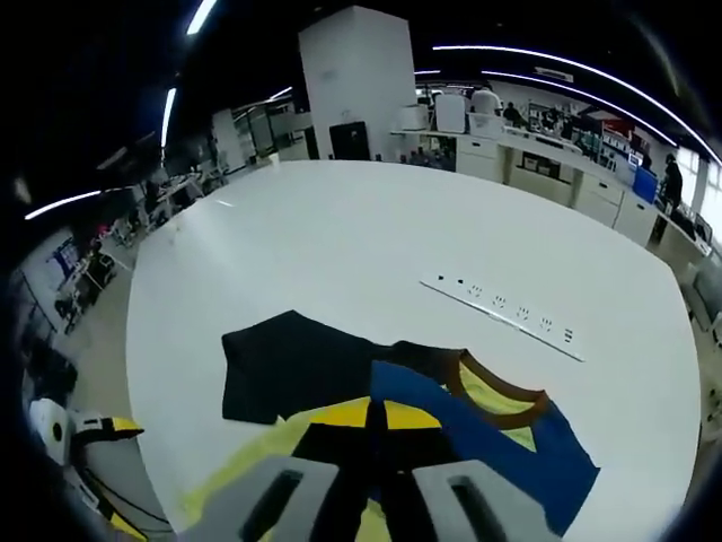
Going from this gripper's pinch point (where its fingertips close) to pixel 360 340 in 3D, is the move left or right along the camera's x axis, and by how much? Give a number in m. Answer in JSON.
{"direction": "left", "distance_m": 0.026}

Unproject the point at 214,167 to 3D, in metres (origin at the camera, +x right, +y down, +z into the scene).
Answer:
(-3.646, -2.873, 4.085)

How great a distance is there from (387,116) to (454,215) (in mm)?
2417

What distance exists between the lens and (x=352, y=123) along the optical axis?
79.44 inches

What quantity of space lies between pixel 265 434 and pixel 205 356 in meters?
0.187

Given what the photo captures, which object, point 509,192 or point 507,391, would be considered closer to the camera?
point 507,391

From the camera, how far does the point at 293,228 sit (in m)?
0.582

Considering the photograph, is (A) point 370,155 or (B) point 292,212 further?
(A) point 370,155

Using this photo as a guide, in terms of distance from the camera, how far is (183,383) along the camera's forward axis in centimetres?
27.8

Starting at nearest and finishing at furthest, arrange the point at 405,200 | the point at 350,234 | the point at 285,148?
the point at 350,234 < the point at 405,200 < the point at 285,148

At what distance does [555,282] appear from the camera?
342 millimetres

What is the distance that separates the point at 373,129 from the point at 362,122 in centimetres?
20.4

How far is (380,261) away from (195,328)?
38.6 centimetres

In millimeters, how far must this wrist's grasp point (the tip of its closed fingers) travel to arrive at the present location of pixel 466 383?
160

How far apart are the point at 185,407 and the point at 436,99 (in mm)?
2477

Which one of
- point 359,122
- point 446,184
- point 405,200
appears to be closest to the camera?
point 405,200

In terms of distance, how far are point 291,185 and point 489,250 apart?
82.5 cm

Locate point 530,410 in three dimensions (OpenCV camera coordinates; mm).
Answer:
(181, 136, 202)

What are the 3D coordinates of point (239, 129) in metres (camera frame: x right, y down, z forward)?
(-3.202, -3.926, 4.106)

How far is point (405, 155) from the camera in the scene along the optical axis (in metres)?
2.312

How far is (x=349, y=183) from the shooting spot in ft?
2.605

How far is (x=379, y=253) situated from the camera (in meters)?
0.455

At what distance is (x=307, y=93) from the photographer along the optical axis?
2.174 m

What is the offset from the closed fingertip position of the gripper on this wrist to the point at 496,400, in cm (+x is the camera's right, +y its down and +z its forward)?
(13.0, 6.8, 9.5)

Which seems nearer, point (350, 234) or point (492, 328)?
point (492, 328)

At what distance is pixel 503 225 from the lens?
49.1 cm

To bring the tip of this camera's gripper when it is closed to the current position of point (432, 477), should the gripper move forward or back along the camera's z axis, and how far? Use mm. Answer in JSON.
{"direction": "back", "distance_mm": 75}
